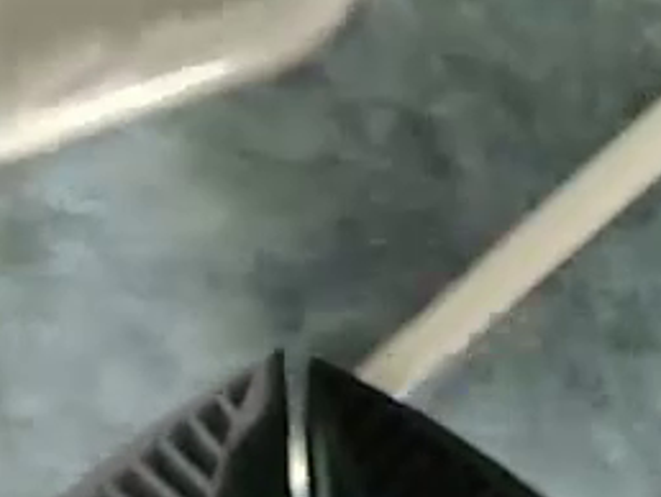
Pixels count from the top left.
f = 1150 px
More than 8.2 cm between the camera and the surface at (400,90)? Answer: yep
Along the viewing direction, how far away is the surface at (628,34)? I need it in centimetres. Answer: Roughly 11.6 cm from the viewpoint.
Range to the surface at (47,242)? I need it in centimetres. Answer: 13.2 cm or so.
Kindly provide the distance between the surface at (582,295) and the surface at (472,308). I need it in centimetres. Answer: It comes to 1.2 cm.
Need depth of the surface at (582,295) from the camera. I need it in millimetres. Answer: Estimated at 123 mm.
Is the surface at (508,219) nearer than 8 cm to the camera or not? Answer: nope
